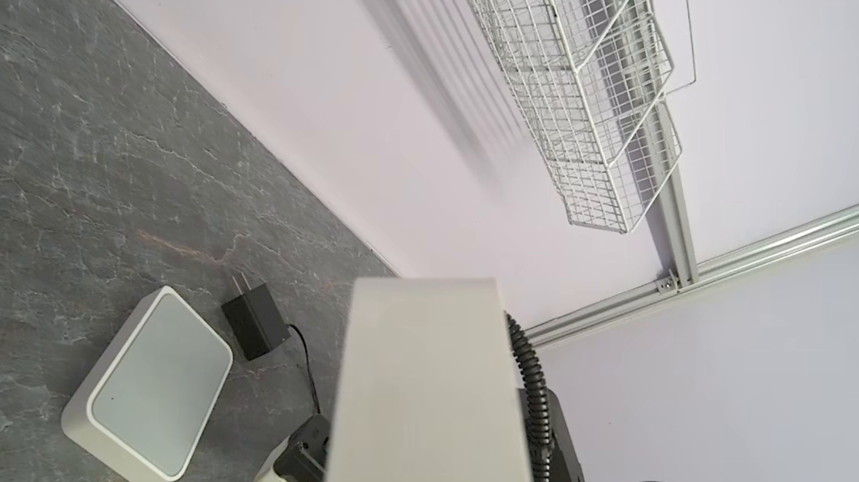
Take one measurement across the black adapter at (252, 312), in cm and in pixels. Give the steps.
Actual span ≈ 5.0 cm
Opposite edges: (242, 291), (270, 351)
Apparent span = sqrt((270 - 242)^2 + (351 - 291)^2) = 66 px
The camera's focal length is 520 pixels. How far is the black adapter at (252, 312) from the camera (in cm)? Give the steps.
Distance = focal length * actual span / apparent span = 520 * 5.0 / 66 = 39.4 cm
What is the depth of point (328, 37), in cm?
51.3
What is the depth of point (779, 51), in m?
0.580
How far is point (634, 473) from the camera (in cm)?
85.3
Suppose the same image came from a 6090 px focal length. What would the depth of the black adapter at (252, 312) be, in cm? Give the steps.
Distance = focal length * actual span / apparent span = 6090 * 5.0 / 66 = 461.4 cm
